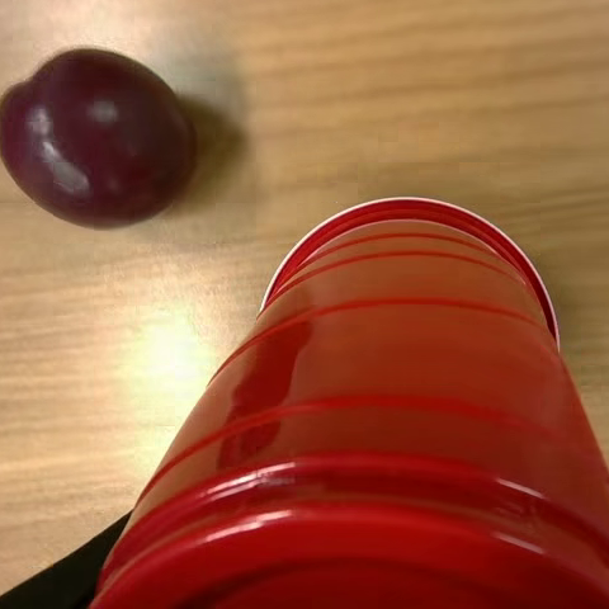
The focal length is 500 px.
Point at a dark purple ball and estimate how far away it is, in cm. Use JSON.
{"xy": [93, 135], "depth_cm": 13.5}
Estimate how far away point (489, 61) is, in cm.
16.3
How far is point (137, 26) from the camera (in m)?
0.169
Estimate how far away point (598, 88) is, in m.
0.161
